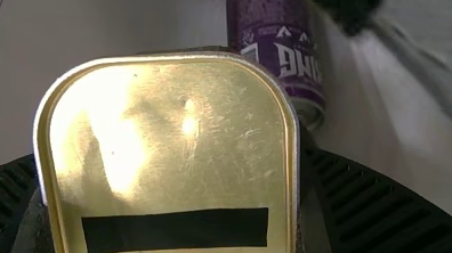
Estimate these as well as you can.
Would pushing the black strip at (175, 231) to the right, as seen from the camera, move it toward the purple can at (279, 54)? yes
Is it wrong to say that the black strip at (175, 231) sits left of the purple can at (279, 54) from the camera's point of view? no
